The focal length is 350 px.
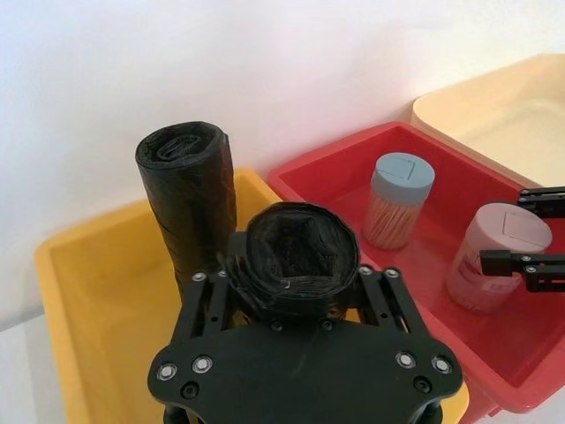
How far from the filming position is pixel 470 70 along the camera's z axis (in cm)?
47.6

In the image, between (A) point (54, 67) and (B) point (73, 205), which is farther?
(B) point (73, 205)

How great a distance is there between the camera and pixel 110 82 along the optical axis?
213 mm

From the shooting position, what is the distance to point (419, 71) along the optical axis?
1.354 ft

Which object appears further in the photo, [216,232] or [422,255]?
[422,255]

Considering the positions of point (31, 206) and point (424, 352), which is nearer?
point (424, 352)

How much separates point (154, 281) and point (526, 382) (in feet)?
0.88

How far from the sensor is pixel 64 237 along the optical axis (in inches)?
10.04

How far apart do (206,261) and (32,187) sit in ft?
0.41

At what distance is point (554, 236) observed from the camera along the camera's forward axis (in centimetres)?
28.8

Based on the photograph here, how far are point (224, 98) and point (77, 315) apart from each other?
0.19 metres

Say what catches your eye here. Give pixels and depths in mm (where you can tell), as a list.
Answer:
- tall matte-black garbage bag roll [300, 252]
- yellow plastic bin [87, 291]: 273 mm

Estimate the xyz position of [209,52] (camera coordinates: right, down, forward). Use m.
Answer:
(-0.050, -0.112, 0.242)

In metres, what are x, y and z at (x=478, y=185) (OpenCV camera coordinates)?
(0.188, -0.026, 0.329)

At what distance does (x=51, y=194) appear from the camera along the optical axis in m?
0.23

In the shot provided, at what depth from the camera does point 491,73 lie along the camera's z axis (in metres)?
0.50

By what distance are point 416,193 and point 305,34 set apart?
160 mm

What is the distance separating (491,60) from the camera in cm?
48.8
